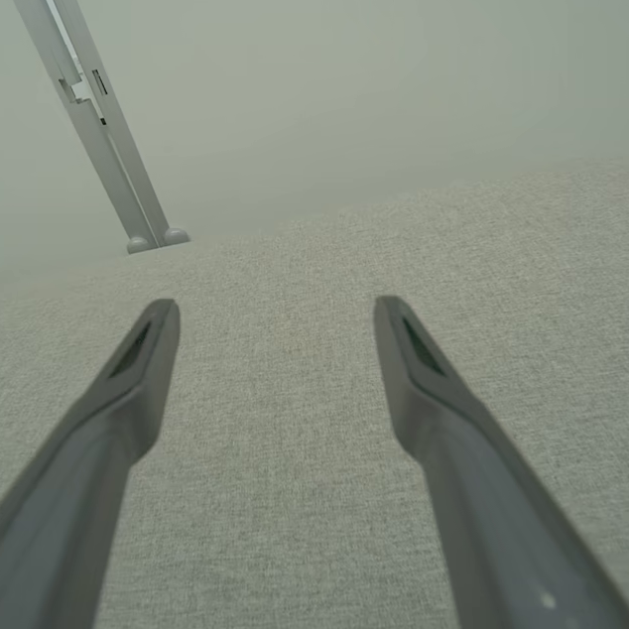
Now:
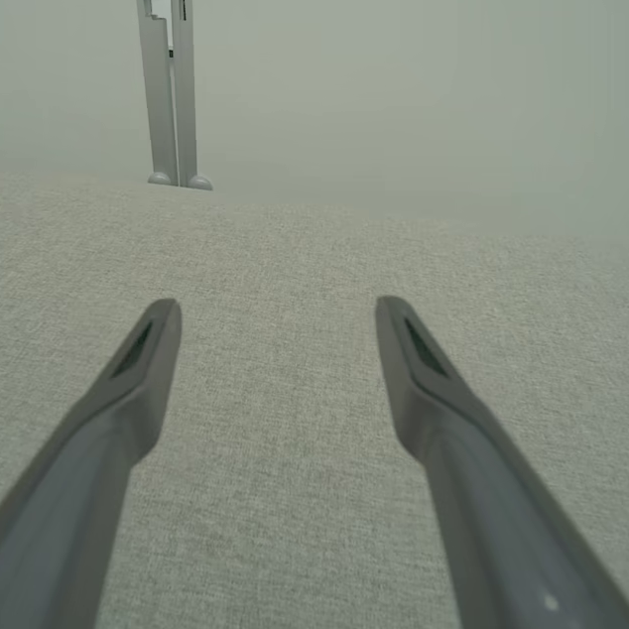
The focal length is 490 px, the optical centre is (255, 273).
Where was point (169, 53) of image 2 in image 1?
[101, 122]
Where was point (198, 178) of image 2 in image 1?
[172, 230]
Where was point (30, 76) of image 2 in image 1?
out of view
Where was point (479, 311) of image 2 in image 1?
[437, 280]
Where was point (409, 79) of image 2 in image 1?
[330, 72]
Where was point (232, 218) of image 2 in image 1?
[195, 267]
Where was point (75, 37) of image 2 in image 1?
[17, 143]
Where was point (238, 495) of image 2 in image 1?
[243, 535]
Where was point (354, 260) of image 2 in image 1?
[312, 270]
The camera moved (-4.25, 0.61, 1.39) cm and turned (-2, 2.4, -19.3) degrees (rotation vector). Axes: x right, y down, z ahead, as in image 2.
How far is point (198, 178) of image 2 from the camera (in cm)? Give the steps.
Match in image 1: (172, 230)
Lens distortion: small
Corrected for the turn = (172, 230) rotated by (2, -2.4, 19.3) degrees = (173, 184)
Disparity in x = 173 - 198 = -25 px
Pixels from centre = 173 - 255 = -82 px
Depth = (focal length × move right - pixels from centre × move ahead) / disparity = (490 × (-4.25) - (-82) × 1.39) / (-25) = (-2082.5 - (-113.98)) / (-25) = -1968.52 / (-25) = 78.7 cm
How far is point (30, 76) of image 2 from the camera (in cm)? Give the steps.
Match in image 1: out of view, so can't triangulate
Depth by eye ≈ 75.5 cm
